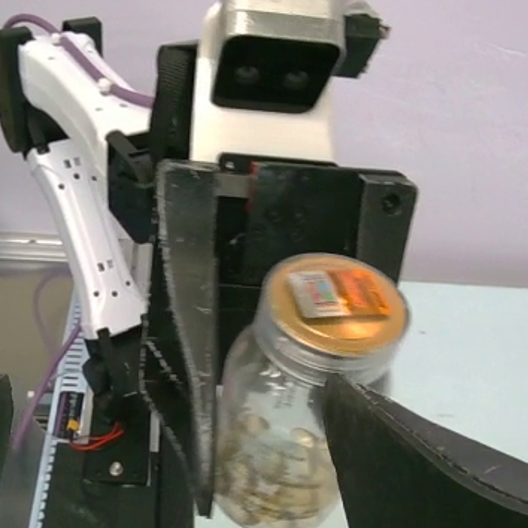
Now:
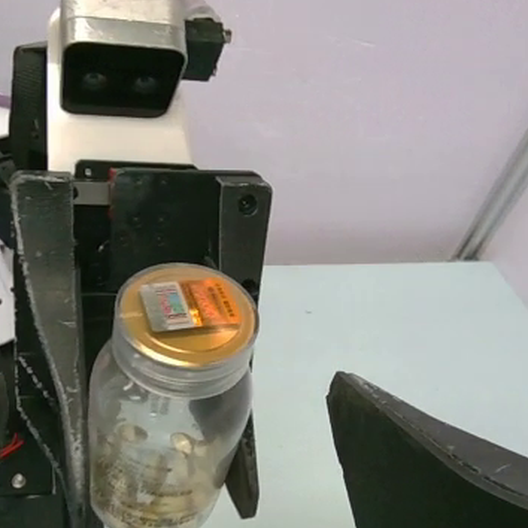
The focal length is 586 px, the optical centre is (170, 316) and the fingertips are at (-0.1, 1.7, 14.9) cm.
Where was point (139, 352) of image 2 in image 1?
[287, 335]
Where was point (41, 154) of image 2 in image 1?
[178, 149]
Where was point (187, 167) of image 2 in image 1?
[328, 164]
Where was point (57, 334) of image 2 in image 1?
[192, 319]
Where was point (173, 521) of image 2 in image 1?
[295, 515]
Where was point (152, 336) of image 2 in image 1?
[302, 321]
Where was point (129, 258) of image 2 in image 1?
[263, 252]
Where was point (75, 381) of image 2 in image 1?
[207, 365]
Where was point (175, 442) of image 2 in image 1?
[296, 437]
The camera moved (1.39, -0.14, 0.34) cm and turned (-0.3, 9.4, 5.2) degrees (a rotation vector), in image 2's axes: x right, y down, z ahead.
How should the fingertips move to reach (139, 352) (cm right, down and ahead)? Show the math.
In image 1: (287, 335)
Lens distortion: small
Without the rotation = (287, 335) rotated by (0.3, -9.4, -5.2) degrees = (191, 325)
Parallax in x = 191 - 139 = 52 px
Pixels from centre = 191 - 170 = 21 px
Depth = (focal length * move right - pixels from centre * move ahead) / parallax = (586 * 1.39 - 21 * 0.34) / 52 = (814.54 - 7.14) / 52 = 807.4 / 52 = 15.5 cm
Right of the camera = (x - centre x) * depth / focal length = (139 - 170) * 15.5 / 586 = -0.8 cm
Down from the camera = (y - centre y) * depth / focal length = (352 - 316) * 15.5 / 586 = 1.0 cm
From the fingertips = (right, down, depth) - fingertips = (-0.8, 1.0, 15.5) - (-0.1, 1.7, 14.9) = (-0.7, -0.7, 0.6) cm
Between the fingers? maybe
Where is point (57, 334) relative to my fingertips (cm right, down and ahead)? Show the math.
In image 1: (192, 319)
Lens distortion: small
Without the rotation = (192, 319) rotated by (0.3, -9.4, -5.2) degrees = (96, 318)
Parallax in x = 96 - 57 = 39 px
Pixels from centre = 96 - 170 = -74 px
Depth = (focal length * move right - pixels from centre * move ahead) / parallax = (586 * 1.39 - (-74) * 0.34) / 39 = (814.54 - (-25.16)) / 39 = 839.7 / 39 = 21.5 cm
Right of the camera = (x - centre x) * depth / focal length = (57 - 170) * 21.5 / 586 = -4.1 cm
Down from the camera = (y - centre y) * depth / focal length = (334 - 316) * 21.5 / 586 = 0.7 cm
From the fingertips = (right, down, depth) - fingertips = (-4.1, 0.7, 21.5) - (-0.1, 1.7, 14.9) = (-4.0, -1.0, 6.6) cm
Between the fingers? no
